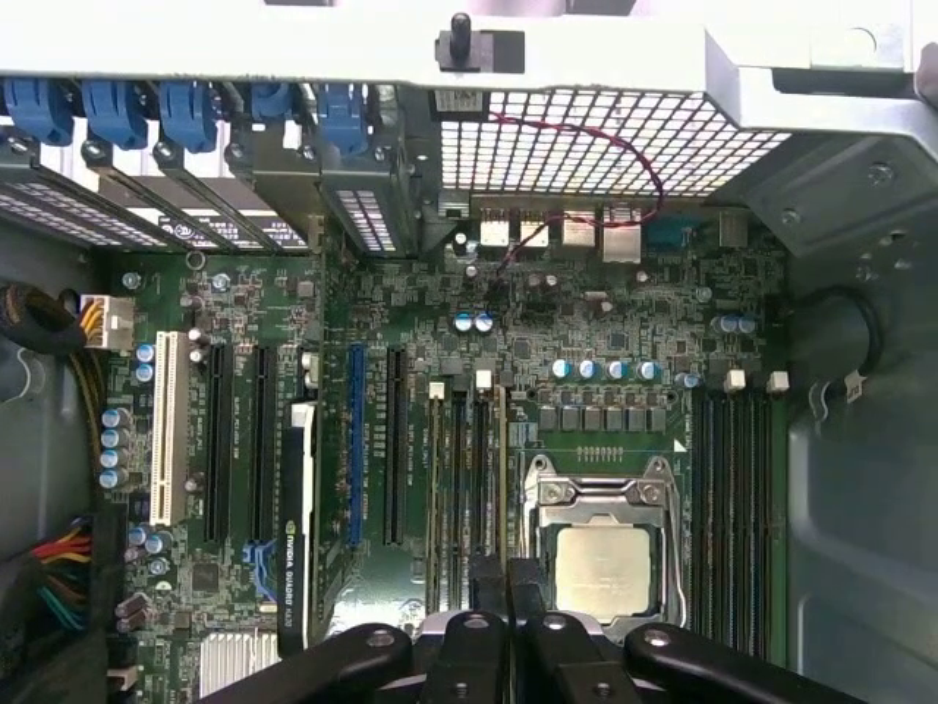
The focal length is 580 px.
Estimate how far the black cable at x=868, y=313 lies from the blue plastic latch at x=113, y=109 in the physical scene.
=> 263 millimetres.
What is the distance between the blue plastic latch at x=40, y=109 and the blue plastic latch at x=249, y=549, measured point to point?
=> 181 millimetres.
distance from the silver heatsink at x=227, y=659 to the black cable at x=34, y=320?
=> 163 millimetres.
